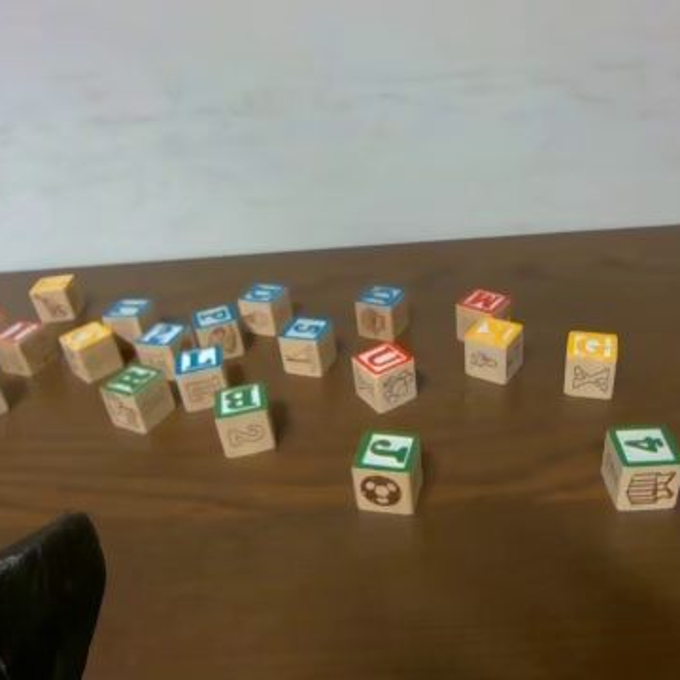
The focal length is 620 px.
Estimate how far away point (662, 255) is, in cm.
55.7
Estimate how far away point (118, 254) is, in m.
0.63
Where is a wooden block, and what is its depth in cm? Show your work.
Location: (386, 367)
Edges: (355, 389), (415, 365)
Span in the image = √((415 - 355)² + (389 - 365)²) = 65 px
Real span ≈ 4.3 cm
Distance = focal length · real span / span in the image = 620 · 4.3 / 65 = 41.0 cm
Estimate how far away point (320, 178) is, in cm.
59.1
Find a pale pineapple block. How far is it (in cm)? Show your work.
Location: (493, 337)
Edges: (493, 318), (493, 382)
Span in the image = 382 - 318 = 64 px
Real span ≈ 4.3 cm
Distance = focal length · real span / span in the image = 620 · 4.3 / 64 = 41.7 cm
